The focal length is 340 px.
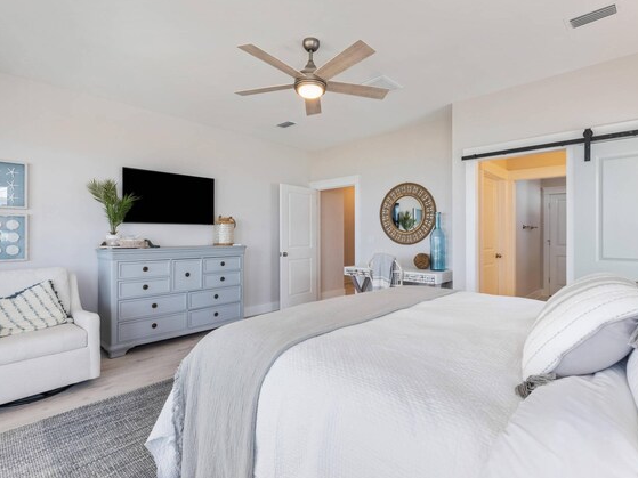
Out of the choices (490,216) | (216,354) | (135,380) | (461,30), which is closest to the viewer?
(216,354)

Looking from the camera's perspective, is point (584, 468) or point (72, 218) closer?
point (584, 468)

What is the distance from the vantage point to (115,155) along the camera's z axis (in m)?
3.79

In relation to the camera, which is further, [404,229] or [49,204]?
[404,229]

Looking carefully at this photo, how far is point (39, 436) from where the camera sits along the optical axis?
2045 mm

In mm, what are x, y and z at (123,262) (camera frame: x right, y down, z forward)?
(-1937, 236, 3377)

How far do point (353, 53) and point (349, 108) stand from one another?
1.94 meters

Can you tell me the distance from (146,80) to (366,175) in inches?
120

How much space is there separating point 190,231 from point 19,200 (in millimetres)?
1656

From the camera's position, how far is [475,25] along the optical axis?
2.30m

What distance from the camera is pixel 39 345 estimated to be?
8.09 ft

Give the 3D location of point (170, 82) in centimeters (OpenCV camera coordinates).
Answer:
(-143, -151, 325)

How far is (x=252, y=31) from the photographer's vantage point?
240cm

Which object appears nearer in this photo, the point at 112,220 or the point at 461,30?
the point at 461,30

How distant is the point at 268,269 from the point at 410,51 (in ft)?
11.9

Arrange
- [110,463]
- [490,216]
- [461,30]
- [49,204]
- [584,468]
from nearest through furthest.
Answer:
[584,468] → [110,463] → [461,30] → [49,204] → [490,216]

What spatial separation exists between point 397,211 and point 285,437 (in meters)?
3.94

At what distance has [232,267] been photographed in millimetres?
4276

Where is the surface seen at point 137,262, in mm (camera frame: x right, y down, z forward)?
(-1853, 243, 3473)

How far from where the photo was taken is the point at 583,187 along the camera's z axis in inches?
113

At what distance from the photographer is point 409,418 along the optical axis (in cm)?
87

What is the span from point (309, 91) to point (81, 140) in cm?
273

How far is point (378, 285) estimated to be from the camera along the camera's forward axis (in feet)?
13.4
